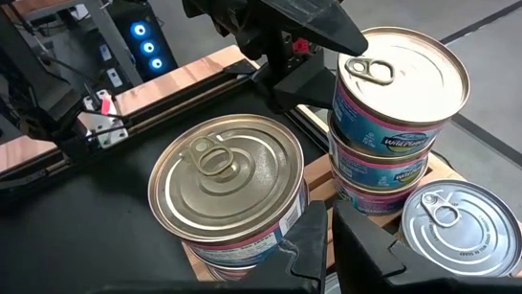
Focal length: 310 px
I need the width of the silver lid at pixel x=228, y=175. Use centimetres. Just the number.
8.3
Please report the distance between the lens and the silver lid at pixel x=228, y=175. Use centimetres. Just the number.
17.0
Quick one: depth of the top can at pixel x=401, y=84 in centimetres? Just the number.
19.2
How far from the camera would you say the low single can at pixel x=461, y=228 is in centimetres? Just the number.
23.4
